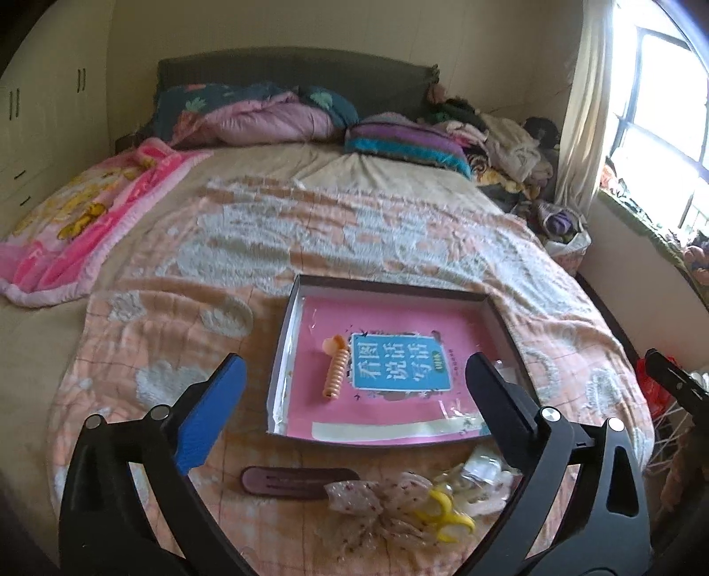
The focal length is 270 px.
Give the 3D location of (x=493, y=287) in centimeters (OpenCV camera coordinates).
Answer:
(26.6, 1.1, 47.1)

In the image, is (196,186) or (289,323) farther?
(196,186)

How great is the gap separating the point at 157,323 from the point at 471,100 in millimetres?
2434

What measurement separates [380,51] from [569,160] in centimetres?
157.6

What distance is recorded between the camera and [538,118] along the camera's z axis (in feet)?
4.882

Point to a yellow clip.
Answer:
(443, 514)

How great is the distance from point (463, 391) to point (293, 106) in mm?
1284

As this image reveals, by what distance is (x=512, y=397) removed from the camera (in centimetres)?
7.4

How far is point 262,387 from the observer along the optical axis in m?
0.267

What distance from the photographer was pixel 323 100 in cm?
105.8

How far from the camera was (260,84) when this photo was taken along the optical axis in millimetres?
1038

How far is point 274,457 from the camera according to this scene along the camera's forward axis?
0.212 meters

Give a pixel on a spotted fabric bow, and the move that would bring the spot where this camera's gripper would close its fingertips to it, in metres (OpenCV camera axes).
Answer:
(368, 501), offset (0.012, 0.144, 0.039)

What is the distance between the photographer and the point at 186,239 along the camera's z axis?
45.5cm

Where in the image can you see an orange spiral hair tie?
[335,375]

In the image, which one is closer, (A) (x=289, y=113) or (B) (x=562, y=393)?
(B) (x=562, y=393)

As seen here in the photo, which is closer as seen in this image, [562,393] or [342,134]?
[562,393]

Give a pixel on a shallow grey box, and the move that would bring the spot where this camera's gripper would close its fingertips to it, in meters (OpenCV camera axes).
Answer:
[390,289], offset (0.053, -0.024, 0.261)

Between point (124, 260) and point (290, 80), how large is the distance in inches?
68.99

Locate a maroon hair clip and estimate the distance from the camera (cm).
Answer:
(301, 481), 19.6 cm

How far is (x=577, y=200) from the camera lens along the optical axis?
4.358ft

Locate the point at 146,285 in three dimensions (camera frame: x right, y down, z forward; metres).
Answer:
(-0.319, 0.005, 0.330)
